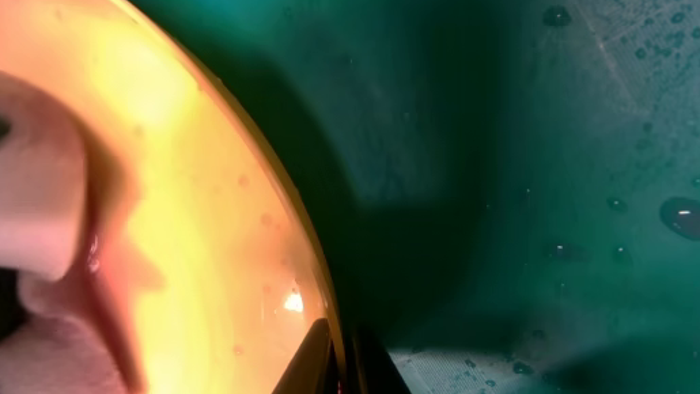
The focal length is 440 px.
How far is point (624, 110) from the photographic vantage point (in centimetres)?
7.5

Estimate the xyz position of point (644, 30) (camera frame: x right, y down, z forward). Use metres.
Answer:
(0.048, -0.027, 0.071)

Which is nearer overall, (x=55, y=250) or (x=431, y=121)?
(x=431, y=121)

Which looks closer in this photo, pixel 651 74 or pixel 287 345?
pixel 651 74

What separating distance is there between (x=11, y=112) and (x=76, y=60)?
23mm

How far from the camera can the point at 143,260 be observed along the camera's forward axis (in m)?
0.112

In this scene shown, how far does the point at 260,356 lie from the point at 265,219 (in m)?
0.036

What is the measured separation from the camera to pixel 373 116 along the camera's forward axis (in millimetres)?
87

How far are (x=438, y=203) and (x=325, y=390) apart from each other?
0.041 m

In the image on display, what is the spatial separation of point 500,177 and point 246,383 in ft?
0.267

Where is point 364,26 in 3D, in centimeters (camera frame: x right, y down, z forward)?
(0.3, -3.2, 8.2)

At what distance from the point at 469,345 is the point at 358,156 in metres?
0.047

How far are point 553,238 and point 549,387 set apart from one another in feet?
0.110

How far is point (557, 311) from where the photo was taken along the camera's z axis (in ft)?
0.290

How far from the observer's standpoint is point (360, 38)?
8.3cm

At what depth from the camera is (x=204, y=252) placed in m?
0.107

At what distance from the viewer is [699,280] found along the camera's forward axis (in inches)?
3.15

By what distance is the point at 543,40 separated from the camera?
75 mm

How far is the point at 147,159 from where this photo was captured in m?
0.104

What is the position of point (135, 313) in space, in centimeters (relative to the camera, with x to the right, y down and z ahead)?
(-5.8, 3.1, 11.8)

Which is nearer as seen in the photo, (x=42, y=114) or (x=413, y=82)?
(x=413, y=82)
